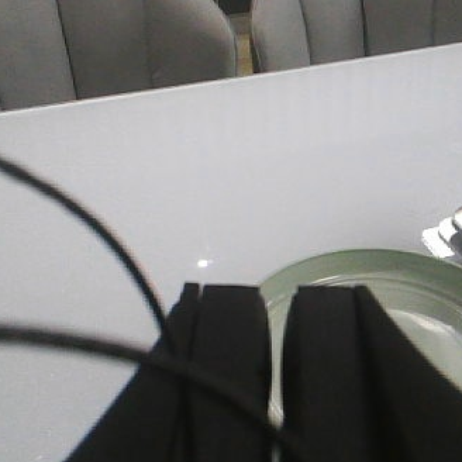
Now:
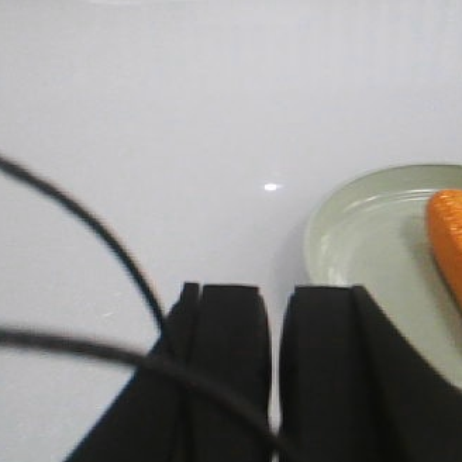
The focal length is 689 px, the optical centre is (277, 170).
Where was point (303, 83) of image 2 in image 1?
[215, 181]
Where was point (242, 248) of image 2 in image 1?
hidden
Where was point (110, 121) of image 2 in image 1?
[31, 244]
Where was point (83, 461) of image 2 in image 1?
on the gripper
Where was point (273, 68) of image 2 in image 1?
[186, 169]
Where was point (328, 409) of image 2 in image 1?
on the gripper
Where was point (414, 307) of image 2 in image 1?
hidden
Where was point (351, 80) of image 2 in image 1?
[260, 173]
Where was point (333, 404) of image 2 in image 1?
on the gripper
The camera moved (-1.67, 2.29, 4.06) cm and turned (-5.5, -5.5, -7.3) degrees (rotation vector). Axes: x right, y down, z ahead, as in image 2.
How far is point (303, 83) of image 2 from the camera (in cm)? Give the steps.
Match in image 1: (215, 181)
Lens distortion: small
With the camera's turn undone = (215, 181) rotated by (5.5, 5.5, 7.3) degrees = (284, 111)
Parallax in y = 111 - 83 = 28 px
Pixels from centre = 111 - 170 = -59 px
Depth = (focal length · move down - pixels from centre · move ahead) / parallax = (689 · 2.29 - (-59) · 4.06) / 28 = (1577.81 - (-239.54)) / 28 = 1817.35 / 28 = 64.9 cm
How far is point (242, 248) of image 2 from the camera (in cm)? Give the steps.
Match in image 1: hidden, so can't triangulate
Depth by eye ≈ 45.4 cm
